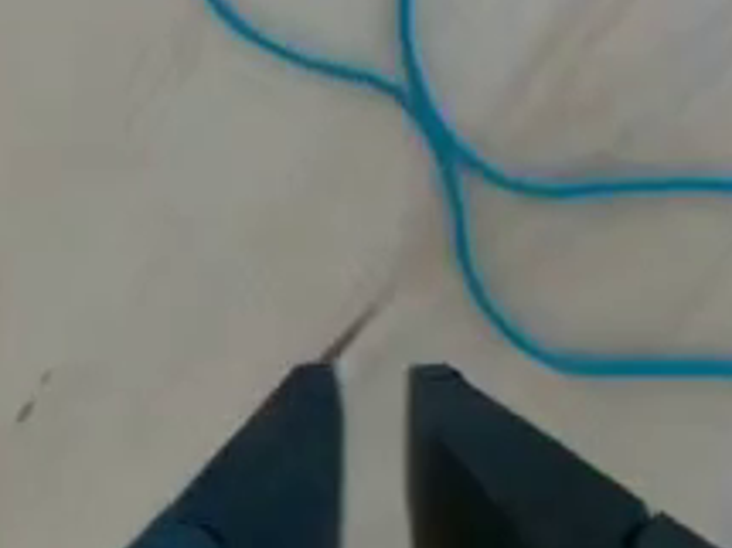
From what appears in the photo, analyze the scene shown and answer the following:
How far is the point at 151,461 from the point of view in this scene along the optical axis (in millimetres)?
194

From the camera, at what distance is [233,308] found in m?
0.190

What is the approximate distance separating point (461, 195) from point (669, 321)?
0.132ft

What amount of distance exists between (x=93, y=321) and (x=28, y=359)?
0.014 metres

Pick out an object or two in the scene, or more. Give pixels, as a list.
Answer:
- blue rubber band (566, 188)

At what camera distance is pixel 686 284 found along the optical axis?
190mm

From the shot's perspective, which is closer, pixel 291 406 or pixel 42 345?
pixel 291 406

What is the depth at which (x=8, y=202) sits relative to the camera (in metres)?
0.186

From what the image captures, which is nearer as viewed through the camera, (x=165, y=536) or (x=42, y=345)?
(x=165, y=536)

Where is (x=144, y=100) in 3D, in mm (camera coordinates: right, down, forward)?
(-38, -29, 183)

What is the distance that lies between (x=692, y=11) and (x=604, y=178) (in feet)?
0.098

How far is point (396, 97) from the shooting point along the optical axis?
0.600 ft

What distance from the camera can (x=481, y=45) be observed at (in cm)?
18.2

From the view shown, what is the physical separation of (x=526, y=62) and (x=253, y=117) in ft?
0.149

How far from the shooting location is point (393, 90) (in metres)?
0.182

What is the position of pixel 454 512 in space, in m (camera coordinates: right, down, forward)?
(0.006, 0.018, 0.086)

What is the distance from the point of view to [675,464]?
0.195 m

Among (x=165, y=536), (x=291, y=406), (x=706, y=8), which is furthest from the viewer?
(x=706, y=8)
